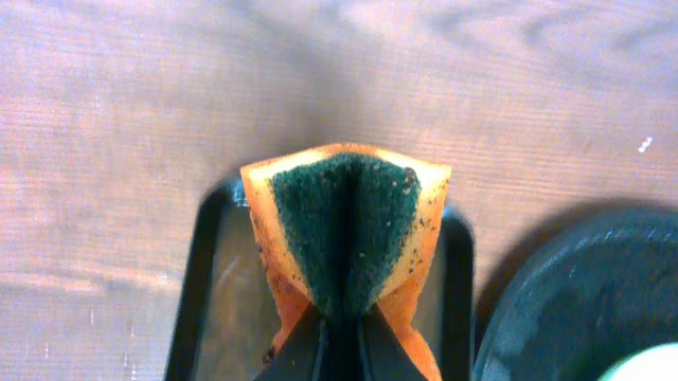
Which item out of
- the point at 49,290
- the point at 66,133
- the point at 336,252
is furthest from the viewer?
the point at 66,133

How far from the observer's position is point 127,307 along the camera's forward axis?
0.23 meters

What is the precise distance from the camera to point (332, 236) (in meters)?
0.08

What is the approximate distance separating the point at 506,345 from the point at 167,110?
1.047 ft

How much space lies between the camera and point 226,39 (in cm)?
29.3

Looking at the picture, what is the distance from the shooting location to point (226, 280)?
0.800 feet

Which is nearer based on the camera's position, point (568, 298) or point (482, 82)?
point (568, 298)

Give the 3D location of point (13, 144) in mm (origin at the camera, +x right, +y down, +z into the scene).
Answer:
(-241, -34, 250)

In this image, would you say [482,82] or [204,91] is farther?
[482,82]

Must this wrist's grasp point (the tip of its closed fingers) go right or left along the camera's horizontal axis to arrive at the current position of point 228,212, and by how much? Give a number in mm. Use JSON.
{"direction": "left", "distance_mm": 82}

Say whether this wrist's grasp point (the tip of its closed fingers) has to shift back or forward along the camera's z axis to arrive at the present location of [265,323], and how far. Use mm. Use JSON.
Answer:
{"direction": "forward", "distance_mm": 146}

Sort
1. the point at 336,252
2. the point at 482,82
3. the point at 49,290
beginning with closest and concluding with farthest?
the point at 336,252 → the point at 49,290 → the point at 482,82

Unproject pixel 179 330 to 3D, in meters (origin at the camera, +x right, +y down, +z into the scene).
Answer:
(-0.097, 0.083, 0.204)

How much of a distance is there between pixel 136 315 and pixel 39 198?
0.363ft

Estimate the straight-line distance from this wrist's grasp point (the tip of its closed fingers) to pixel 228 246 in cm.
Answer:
17.4

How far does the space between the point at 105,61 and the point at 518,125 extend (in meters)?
0.35

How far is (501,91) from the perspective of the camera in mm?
317

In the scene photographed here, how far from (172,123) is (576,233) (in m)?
0.34

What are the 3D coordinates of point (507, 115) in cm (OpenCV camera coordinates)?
(15.1, -6.8, 31.2)

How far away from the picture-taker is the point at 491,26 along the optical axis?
333 mm

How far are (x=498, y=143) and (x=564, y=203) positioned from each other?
77mm

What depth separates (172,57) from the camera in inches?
11.12

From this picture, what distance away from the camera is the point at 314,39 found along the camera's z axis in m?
0.30

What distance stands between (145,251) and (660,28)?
0.54 meters

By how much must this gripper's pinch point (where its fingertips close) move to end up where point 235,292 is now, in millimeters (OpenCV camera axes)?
(-74, 38, 148)

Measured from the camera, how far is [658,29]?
0.36 m
